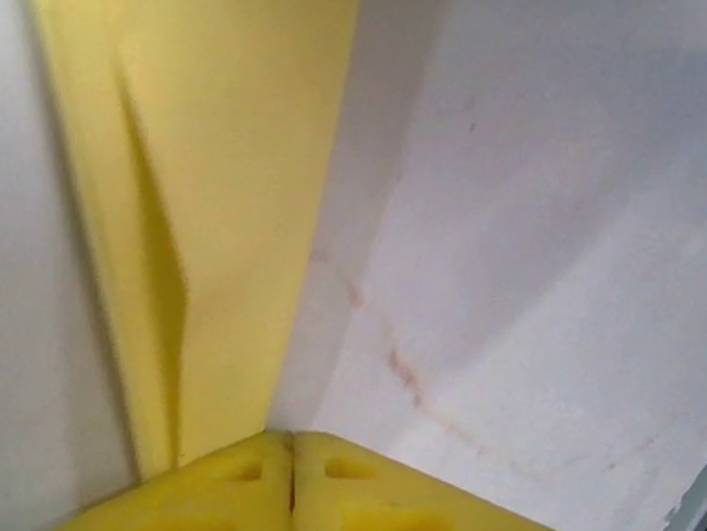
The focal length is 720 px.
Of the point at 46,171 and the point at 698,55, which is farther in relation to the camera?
the point at 698,55

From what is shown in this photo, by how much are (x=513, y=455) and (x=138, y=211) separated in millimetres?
96

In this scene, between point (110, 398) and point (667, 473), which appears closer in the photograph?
point (110, 398)

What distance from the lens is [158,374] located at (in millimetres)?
78

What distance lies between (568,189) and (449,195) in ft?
0.11

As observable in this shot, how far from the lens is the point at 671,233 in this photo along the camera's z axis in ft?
0.54

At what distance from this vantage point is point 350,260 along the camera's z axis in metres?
0.10

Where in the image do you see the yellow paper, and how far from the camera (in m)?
(226, 132), 0.075 m

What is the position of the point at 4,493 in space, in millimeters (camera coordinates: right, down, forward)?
(-35, 23, 70)

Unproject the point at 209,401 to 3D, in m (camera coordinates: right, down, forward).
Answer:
(-0.017, 0.016, 0.084)

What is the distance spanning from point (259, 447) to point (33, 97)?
0.158 feet

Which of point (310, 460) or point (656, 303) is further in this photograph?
point (656, 303)

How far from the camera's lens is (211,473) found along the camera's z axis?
81mm

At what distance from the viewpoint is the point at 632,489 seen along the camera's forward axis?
18.9 cm

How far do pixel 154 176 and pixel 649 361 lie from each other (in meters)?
0.14

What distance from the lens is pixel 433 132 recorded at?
0.10m

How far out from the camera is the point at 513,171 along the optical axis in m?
0.12

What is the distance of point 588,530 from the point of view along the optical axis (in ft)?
0.58
